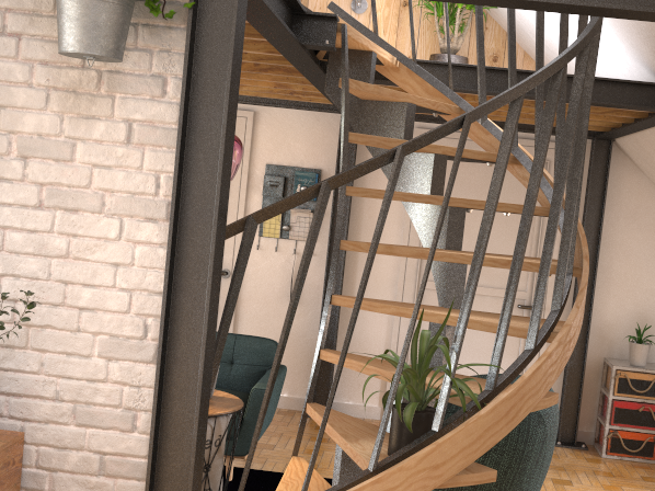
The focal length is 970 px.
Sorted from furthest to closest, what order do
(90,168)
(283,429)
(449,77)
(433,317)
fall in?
(283,429), (449,77), (433,317), (90,168)

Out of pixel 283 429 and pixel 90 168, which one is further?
pixel 283 429

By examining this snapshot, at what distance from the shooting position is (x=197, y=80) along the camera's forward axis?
2.82 metres

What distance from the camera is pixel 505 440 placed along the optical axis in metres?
4.20

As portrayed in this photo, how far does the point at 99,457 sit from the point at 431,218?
1961mm

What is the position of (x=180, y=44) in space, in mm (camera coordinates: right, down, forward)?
(-428, -586, 2858)

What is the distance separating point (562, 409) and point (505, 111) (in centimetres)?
251

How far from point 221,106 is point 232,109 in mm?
32

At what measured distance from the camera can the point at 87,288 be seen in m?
2.93

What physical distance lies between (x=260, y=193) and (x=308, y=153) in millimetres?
489

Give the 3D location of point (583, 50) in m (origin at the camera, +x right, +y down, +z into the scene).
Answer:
(0.94, -0.71, 3.53)

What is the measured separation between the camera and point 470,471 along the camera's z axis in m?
3.24

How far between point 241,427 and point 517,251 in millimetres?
2803

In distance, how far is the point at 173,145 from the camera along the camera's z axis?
287 cm

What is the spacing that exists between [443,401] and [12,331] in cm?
137

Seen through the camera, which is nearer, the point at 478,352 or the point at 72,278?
the point at 72,278

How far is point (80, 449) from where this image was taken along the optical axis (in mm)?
2951

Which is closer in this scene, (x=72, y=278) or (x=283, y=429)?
(x=72, y=278)

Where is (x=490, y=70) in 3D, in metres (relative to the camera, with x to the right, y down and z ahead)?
(0.86, -0.93, 5.13)

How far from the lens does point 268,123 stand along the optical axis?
299 inches

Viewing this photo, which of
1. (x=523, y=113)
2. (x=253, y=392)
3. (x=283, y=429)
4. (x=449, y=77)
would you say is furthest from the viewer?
(x=283, y=429)

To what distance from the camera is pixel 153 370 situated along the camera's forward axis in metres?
2.92

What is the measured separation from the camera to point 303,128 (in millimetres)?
7581
